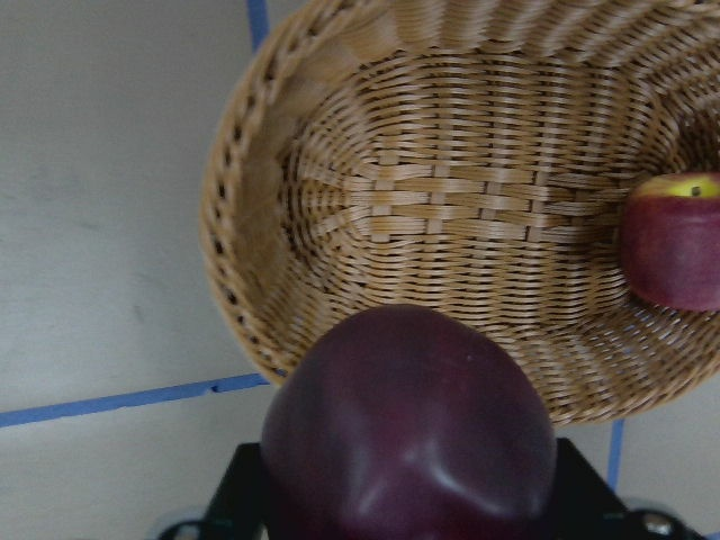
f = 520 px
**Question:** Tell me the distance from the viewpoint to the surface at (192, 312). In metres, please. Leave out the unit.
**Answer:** 0.320

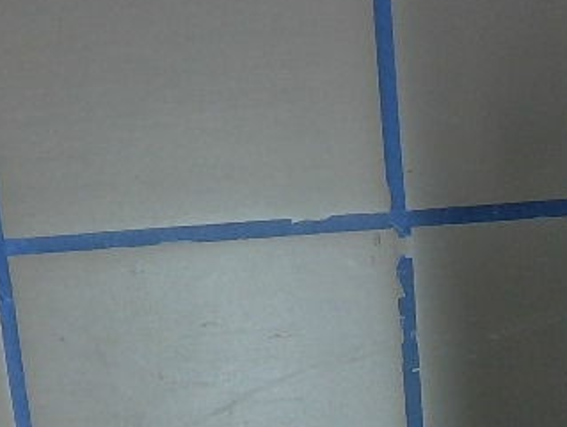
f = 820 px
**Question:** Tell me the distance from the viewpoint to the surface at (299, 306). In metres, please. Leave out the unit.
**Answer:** 0.485

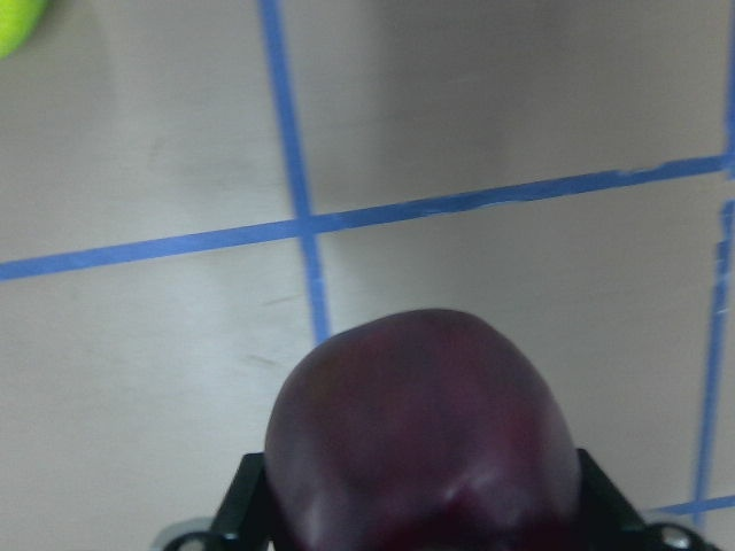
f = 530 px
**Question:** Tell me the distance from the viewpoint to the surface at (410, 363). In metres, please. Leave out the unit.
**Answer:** 0.126

